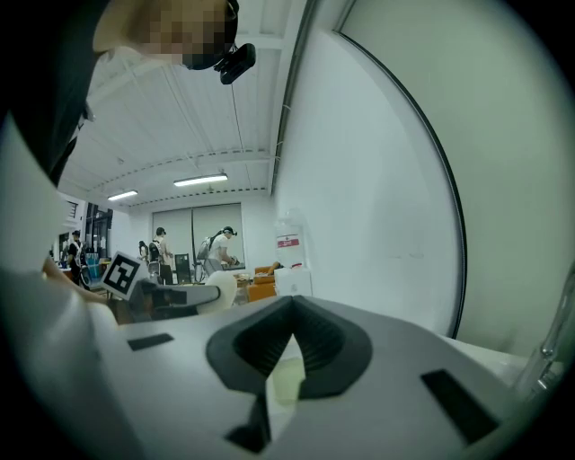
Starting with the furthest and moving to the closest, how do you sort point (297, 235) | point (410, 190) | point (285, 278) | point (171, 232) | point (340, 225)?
point (171, 232) > point (297, 235) > point (285, 278) > point (340, 225) > point (410, 190)

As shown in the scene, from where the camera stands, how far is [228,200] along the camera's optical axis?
166.47 inches

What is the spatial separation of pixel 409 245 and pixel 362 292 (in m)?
0.293

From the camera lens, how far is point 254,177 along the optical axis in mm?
3548

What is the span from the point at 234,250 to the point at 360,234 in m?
4.297

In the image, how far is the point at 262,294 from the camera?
5.971 ft

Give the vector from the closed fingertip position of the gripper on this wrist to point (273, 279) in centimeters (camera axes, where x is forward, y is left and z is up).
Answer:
(182.0, 25.7, -71.6)

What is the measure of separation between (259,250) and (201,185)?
2629 mm

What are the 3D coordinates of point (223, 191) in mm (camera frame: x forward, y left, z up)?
(4144, 2262, 1208)

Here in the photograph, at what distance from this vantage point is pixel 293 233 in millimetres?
1226

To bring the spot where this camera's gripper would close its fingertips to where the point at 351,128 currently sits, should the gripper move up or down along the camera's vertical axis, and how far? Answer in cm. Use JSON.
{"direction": "up", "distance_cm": 46.1}

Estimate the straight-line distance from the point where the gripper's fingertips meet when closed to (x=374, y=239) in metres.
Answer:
0.431

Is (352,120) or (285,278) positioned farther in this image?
(285,278)

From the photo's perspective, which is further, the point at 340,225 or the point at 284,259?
the point at 284,259

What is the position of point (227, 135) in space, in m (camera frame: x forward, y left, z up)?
(1.886, 1.065, 1.558)

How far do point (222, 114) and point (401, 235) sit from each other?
2.378 meters

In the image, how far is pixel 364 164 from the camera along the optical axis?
1.414 feet

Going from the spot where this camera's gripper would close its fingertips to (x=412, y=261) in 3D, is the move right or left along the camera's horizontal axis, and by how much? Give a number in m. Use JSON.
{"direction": "right", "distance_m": 0.323}

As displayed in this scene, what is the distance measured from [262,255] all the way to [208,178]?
271.2 cm

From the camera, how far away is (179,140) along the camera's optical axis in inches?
65.90

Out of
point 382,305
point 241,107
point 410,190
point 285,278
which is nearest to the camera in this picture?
point 410,190

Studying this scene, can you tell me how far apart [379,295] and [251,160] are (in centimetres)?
279.8

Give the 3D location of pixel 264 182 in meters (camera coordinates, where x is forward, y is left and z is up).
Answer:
(3.966, 0.815, 1.382)

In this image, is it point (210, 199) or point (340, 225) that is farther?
point (210, 199)

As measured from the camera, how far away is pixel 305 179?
44.58 inches

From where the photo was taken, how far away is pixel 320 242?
907 millimetres

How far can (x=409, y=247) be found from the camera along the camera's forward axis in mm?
289
